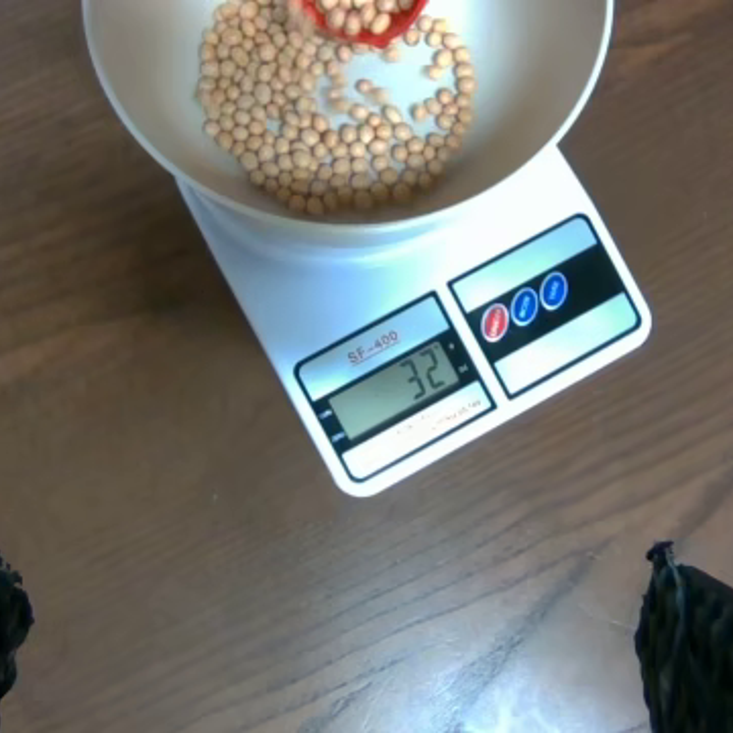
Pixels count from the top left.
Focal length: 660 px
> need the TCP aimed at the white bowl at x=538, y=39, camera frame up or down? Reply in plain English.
The gripper should go up.
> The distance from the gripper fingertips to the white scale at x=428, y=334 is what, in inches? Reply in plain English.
It's 7.4 in.
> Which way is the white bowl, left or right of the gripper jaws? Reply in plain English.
Right for the white bowl.
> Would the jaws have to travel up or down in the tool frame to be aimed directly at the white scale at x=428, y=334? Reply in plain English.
It's down in the gripper's frame.
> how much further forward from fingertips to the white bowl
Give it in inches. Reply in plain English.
I'd say 7.8 in.
